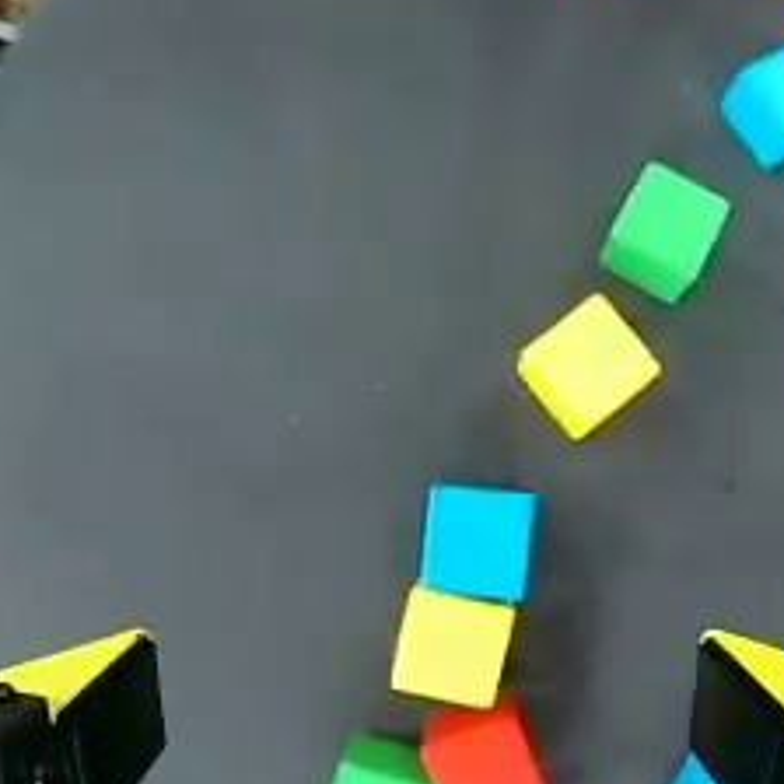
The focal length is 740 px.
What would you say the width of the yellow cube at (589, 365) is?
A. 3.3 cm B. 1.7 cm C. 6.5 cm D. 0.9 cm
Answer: A
